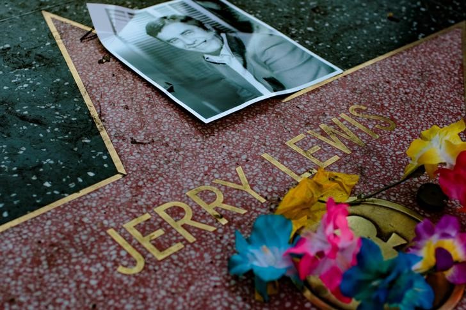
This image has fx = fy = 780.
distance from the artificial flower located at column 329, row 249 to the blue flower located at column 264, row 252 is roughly 67 mm
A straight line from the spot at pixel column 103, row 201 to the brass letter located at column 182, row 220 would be 88 mm long.
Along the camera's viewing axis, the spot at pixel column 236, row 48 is 1059 mm out.
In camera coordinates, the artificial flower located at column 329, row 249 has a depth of 727 mm.
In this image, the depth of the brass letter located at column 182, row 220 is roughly 815 mm.
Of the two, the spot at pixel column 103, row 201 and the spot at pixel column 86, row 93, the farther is the spot at pixel column 86, row 93.
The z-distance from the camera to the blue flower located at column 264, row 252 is 757 mm.
